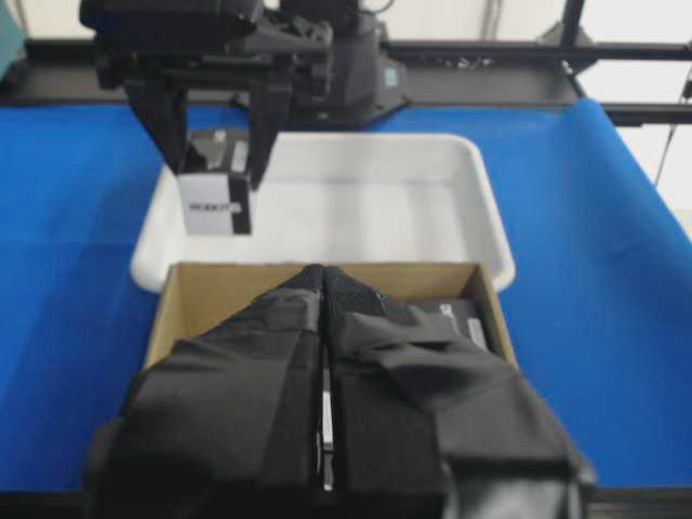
1. I wonder if the spot at pixel (261, 114) is further away from the camera than the spot at pixel (554, 308). Reply YES or NO.
NO
2. Next: the spot at pixel (533, 110) or the spot at pixel (138, 327), which is closer to the camera?
The nearer one is the spot at pixel (138, 327).
3. From this vantage point, how far off is the spot at pixel (642, 329)?
49.0 centimeters or so.
